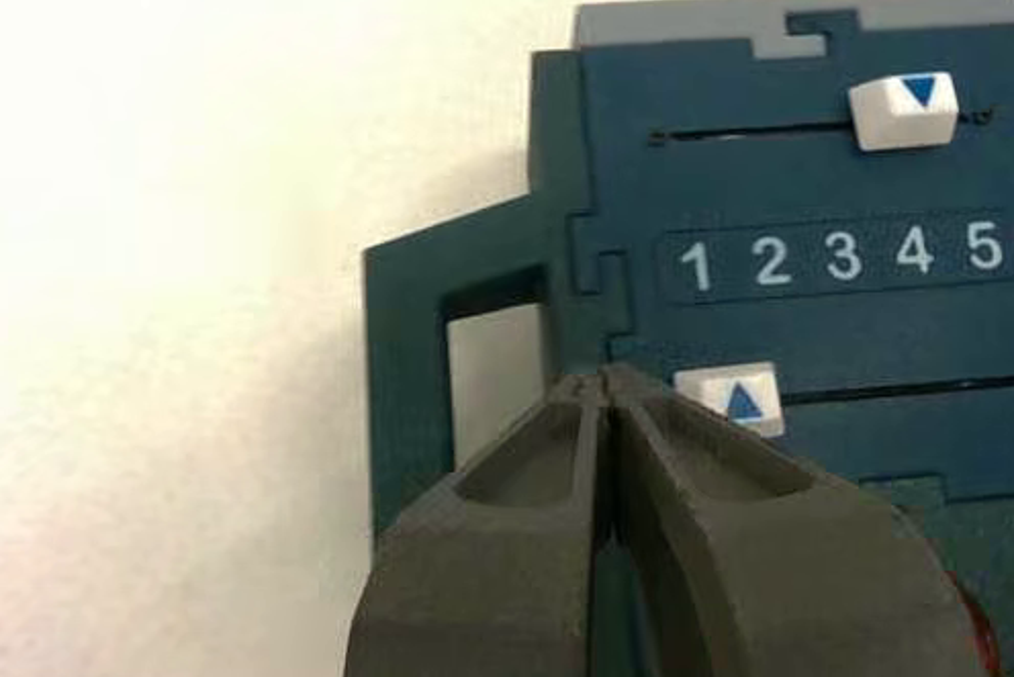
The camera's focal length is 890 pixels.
check: width of the top slider located at x=904, y=111 < 9 mm? Nope.
